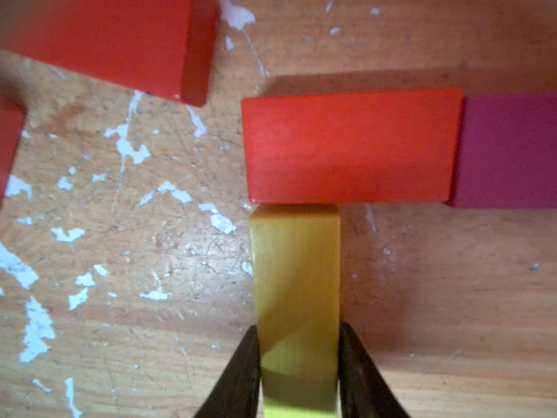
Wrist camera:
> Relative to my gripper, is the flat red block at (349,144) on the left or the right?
Right for the flat red block at (349,144).
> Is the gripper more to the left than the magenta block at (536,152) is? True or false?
true
